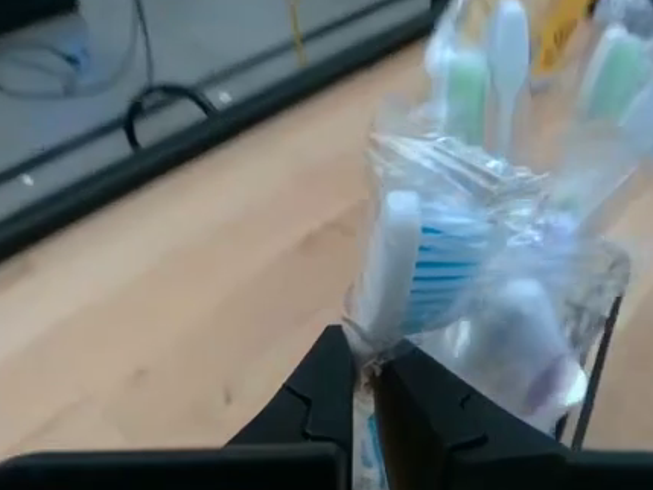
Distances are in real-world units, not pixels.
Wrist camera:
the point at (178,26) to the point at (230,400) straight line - 2.178 metres
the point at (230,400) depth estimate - 0.266 metres
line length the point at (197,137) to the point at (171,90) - 1.184 metres
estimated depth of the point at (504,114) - 0.169 metres
